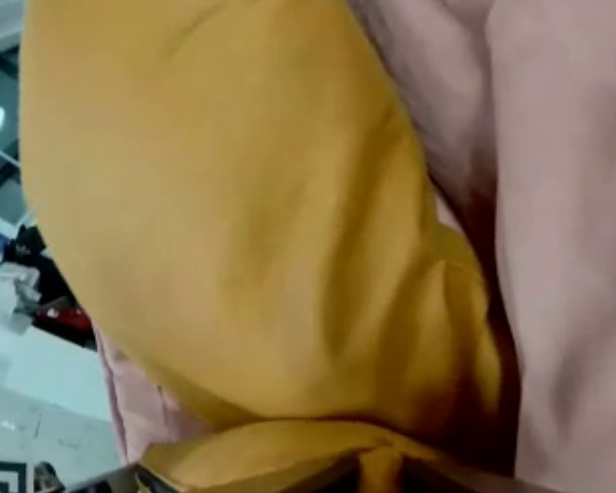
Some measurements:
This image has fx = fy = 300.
Prompt: please estimate depth for the point at (310, 173)
Response: Its depth is about 13.3 cm.

Prompt: please estimate depth for the point at (297, 183)
Response: Its depth is about 13.5 cm.

Prompt: please estimate depth for the point at (211, 275)
Response: Its depth is about 16.0 cm.

Prompt: please estimate depth for the point at (223, 301)
Response: Its depth is about 15.9 cm.

Prompt: please estimate depth for the point at (142, 108)
Response: Its depth is about 13.8 cm.

Prompt: please estimate depth for the point at (245, 309)
Response: Its depth is about 15.3 cm.

Prompt: Distance of the point at (191, 241) from the lens?
Response: Close to 16.2 cm.

Prompt: Compute the norm of the vector from the point at (223, 301) to the point at (211, 275).
Response: ~1.5 cm

